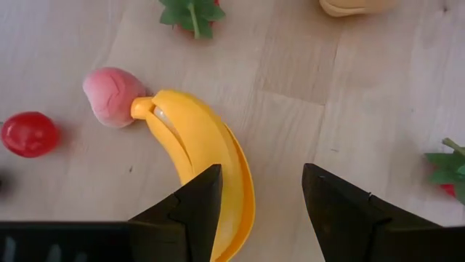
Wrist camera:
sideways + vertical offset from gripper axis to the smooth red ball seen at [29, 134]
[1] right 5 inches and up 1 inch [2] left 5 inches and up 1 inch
2
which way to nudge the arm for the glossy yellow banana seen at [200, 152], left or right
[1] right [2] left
2
